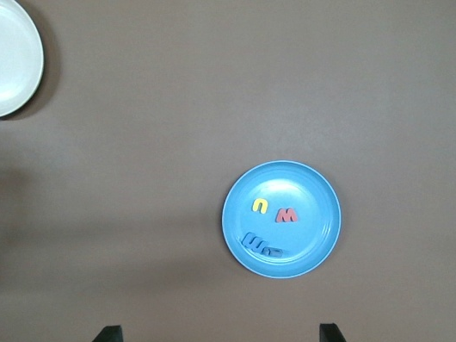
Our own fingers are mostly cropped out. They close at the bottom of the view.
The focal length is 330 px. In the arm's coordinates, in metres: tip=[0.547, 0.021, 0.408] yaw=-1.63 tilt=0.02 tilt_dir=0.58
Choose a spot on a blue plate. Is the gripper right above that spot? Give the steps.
Blue plate: at (281, 207)
Where the gripper would land: (238, 218)
Gap right in the image ≈ 0.075 m
Gap up in the image ≈ 0.018 m
Image right, in the arm's axes = (cos(yaw), sin(yaw)) = (cos(-1.63), sin(-1.63)) = (-0.059, -0.998)
Image up, in the arm's axes = (-sin(yaw), cos(yaw)) = (0.998, -0.059)
Move = gap right × image right + gap up × image up = 0.075 × (-0.059, -0.998) + 0.018 × (0.998, -0.059) = (0.014, -0.076) m
New position = tip + move = (0.547, 0.021) + (0.014, -0.076) = (0.561, -0.055) m
Distance to move = √(0.014² + (-0.076)²) = 0.077 m
Lined up (within 0.02 m)? 0.077 ≥ 0.02, so no
